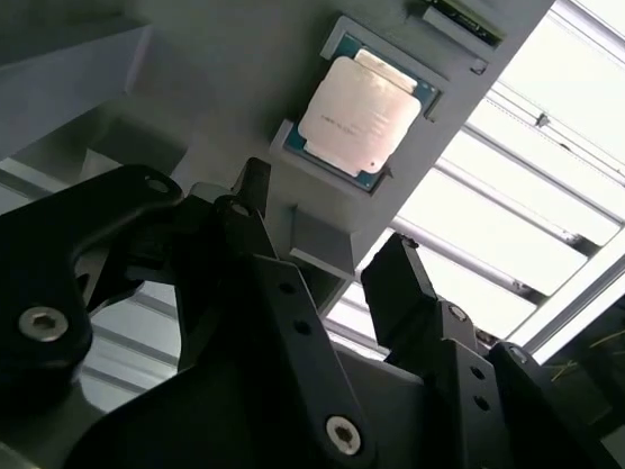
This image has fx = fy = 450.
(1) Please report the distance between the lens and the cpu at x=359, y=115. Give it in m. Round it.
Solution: 0.19
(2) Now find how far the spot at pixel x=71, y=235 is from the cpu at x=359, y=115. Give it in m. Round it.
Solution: 0.14
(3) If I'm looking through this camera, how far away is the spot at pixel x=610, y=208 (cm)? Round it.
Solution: 24
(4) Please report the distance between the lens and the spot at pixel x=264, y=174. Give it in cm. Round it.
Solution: 14
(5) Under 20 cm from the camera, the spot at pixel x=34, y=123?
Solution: yes
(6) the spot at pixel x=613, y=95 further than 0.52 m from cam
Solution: no
